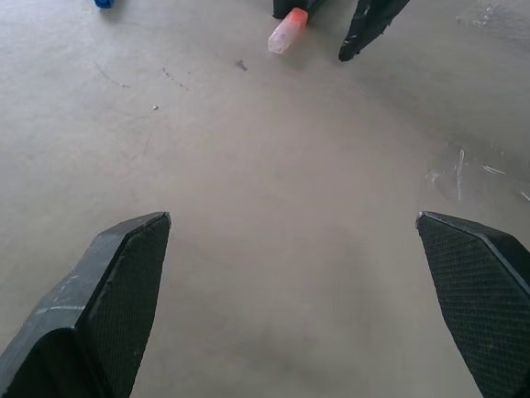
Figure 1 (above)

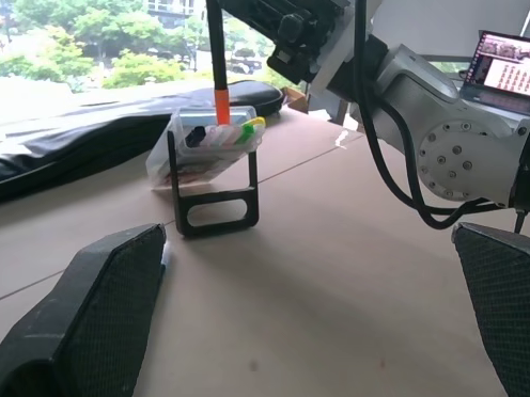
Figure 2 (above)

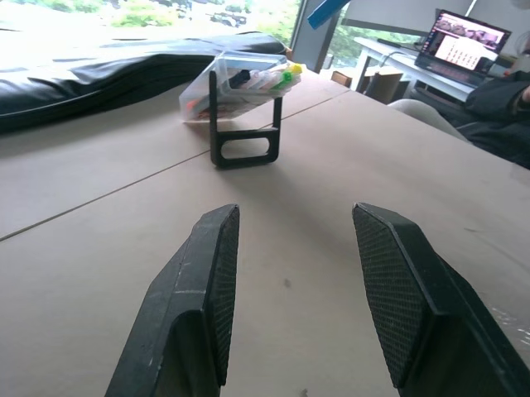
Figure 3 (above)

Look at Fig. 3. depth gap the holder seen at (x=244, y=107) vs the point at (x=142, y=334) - 11.0 inches
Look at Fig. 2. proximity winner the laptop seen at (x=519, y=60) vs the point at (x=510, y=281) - The point at (x=510, y=281)
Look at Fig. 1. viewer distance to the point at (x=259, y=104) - 6.2 inches
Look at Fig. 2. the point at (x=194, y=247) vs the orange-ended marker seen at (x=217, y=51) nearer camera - The orange-ended marker seen at (x=217, y=51)
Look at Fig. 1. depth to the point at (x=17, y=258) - 4.3 inches
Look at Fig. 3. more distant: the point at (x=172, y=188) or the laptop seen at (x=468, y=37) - The laptop seen at (x=468, y=37)
